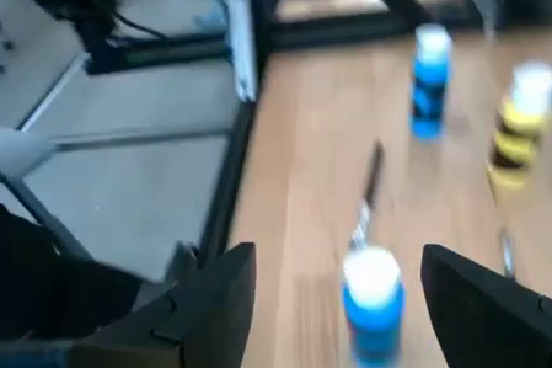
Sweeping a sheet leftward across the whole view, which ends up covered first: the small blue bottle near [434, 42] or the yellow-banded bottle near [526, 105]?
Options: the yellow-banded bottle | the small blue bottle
the yellow-banded bottle
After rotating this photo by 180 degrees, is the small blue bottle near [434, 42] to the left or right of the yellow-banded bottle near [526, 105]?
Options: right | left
right
